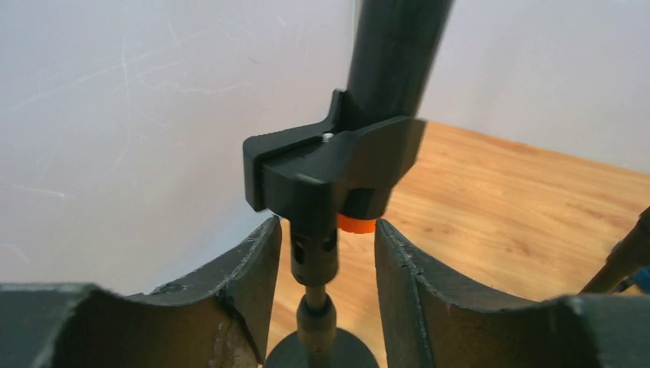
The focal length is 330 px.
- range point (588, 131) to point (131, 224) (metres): 0.62
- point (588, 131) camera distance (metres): 0.51
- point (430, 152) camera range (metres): 0.55
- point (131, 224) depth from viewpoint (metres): 0.28
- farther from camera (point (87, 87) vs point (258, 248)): point (87, 87)
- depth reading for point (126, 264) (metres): 0.29
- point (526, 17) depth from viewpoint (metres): 0.46
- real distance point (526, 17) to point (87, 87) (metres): 0.53
